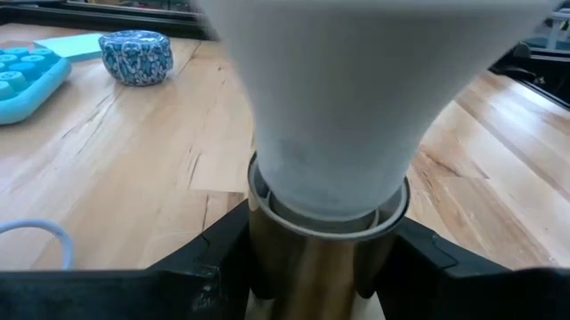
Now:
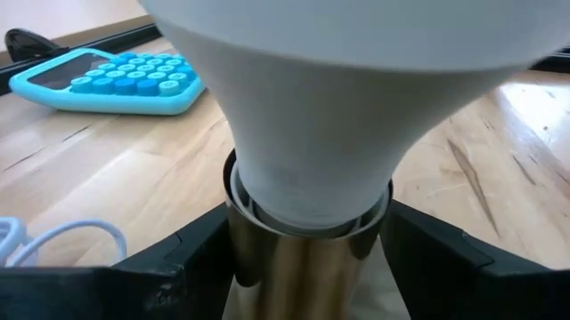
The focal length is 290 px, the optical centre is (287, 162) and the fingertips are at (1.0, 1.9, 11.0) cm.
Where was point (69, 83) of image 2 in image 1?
out of view
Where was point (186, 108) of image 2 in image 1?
[29, 113]
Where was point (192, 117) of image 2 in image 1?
[40, 124]
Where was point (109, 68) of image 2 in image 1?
out of view
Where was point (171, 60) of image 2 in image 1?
[2, 55]
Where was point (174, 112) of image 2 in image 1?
[9, 120]
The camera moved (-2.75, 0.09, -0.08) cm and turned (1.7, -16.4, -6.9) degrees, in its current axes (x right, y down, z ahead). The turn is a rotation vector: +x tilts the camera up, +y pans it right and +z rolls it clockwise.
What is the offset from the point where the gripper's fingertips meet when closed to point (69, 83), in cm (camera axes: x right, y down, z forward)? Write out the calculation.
Match in image 1: out of view, so can't triangulate
Depth by eye ~ 25.0 cm
Right of the camera ~ -19.0 cm
Down from the camera ~ -7.0 cm
From the fingertips = (right, down, depth) - fingertips = (-19.0, -7.0, 25.0) - (1.0, 1.9, 11.0) = (-20.0, -8.9, 14.0) cm
If I closed now, would that point be between the fingertips? no
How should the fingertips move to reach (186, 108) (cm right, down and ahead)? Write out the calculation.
Match in image 1: (29, 113)
Lens distortion: small, but the parallax is too slight for a reliable depth
Depth by eye ~ 24.5 cm
Right of the camera = (x - centre x) * depth / focal length = (186 - 287) * 24.5 / 290 = -8.5 cm
Down from the camera = (y - centre y) * depth / focal length = (108 - 162) * 24.5 / 290 = -4.6 cm
From the fingertips = (right, down, depth) - fingertips = (-8.5, -4.6, 24.5) - (1.0, 1.9, 11.0) = (-9.5, -6.5, 13.5) cm
If I closed now, would that point be between the fingertips? no
